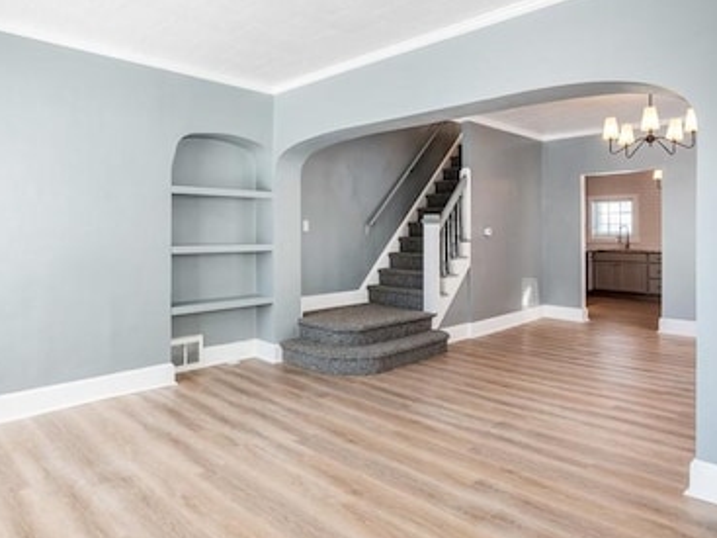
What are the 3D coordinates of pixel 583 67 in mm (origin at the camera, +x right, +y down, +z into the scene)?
(1311, -1205, 3213)

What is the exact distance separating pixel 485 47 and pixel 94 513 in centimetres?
368

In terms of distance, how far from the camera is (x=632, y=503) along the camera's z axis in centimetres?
286

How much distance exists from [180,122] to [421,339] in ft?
11.1

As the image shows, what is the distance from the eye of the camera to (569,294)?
8540 mm

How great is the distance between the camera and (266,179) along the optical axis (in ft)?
18.0

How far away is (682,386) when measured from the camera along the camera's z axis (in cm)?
500

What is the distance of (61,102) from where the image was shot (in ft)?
12.5

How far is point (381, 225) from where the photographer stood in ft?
24.4

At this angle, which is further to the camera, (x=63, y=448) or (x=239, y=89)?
(x=239, y=89)

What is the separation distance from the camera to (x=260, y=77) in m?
4.93

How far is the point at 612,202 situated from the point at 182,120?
1047 cm

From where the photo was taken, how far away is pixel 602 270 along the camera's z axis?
12.0m

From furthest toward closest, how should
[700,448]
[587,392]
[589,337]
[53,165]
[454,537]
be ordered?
[589,337] > [587,392] > [53,165] > [700,448] > [454,537]

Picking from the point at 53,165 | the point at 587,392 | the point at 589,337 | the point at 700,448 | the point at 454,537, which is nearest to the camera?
the point at 454,537

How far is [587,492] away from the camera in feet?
9.76

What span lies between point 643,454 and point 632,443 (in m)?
0.18

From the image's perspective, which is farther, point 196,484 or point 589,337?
point 589,337

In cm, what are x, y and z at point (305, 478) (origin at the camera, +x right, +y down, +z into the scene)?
(-32, 119, 299)

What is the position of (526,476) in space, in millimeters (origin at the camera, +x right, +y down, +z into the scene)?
(936, 1180, 3136)

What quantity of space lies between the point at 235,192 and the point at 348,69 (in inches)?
64.0

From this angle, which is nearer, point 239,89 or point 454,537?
point 454,537

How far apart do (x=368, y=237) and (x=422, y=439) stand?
154 inches
